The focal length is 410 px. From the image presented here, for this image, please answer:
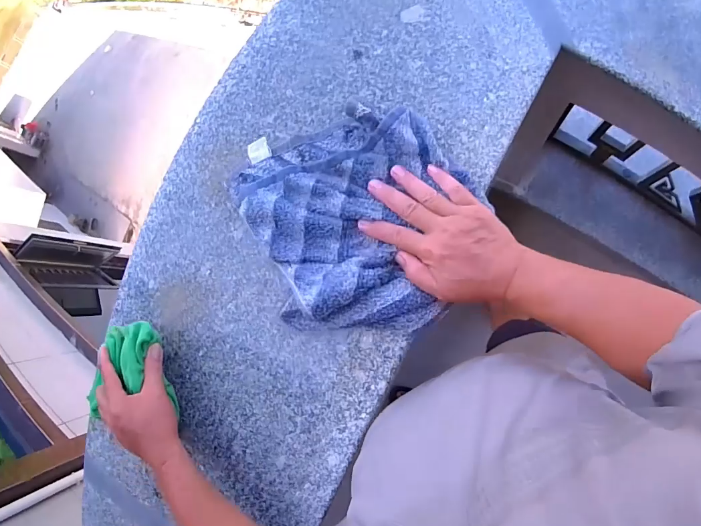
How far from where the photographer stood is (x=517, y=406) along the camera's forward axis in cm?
27.6

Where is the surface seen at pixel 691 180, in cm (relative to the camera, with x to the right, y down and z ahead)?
(97.1, -29.0, 89.1)

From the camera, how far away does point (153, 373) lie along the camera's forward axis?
0.441m

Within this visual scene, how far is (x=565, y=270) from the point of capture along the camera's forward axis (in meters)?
0.365

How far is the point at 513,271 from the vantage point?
1.275 ft

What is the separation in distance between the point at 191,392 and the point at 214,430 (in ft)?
0.189

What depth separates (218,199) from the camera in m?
0.517

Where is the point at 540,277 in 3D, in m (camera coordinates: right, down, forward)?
(0.186, 0.012, 0.376)

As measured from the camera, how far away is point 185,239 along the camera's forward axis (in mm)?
523

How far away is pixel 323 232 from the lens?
47.1 cm

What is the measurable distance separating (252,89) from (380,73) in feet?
0.573

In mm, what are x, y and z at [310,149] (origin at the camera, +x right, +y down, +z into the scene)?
(-52, -137, 487)

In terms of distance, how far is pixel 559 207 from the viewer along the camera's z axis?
1108mm

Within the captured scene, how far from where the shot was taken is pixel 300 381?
0.471 meters

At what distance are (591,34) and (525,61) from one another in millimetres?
118

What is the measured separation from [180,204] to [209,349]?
0.197 metres

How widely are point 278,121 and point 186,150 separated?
0.467 ft
